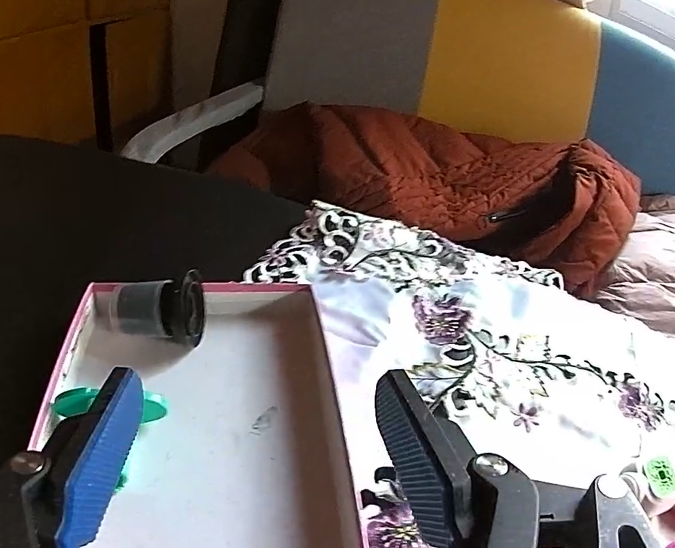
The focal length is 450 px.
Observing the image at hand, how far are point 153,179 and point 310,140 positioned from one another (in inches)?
13.82

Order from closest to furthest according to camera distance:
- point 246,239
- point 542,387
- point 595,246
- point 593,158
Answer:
point 542,387 < point 246,239 < point 595,246 < point 593,158

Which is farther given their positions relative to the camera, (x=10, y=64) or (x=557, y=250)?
(x=10, y=64)

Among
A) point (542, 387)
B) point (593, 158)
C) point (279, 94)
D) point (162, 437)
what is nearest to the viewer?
point (162, 437)

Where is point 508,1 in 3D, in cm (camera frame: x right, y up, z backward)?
(40.9, 58.9, -79.9)

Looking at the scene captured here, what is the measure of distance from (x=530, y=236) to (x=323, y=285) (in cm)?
40.9

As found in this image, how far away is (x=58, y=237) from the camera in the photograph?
16.54 inches

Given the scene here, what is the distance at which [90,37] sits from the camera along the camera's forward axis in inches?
37.38

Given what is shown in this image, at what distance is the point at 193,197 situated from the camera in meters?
0.523

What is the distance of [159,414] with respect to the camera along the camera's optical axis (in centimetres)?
25.9

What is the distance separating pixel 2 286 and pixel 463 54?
3.067ft

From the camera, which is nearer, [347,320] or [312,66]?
[347,320]

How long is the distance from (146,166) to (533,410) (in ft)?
1.863

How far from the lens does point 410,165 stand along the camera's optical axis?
29.62 inches

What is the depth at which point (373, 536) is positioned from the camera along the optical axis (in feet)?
0.779

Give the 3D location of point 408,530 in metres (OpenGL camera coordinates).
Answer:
(0.050, -0.158, -0.240)

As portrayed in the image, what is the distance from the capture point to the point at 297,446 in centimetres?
27.5

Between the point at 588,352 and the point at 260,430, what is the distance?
0.338 meters

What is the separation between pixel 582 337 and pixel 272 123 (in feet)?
2.455

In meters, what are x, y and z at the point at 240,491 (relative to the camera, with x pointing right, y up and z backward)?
(-0.055, -0.134, -0.243)

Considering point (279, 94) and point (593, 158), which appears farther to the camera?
point (279, 94)

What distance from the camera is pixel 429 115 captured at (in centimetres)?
91.8

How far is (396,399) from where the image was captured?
0.347 feet
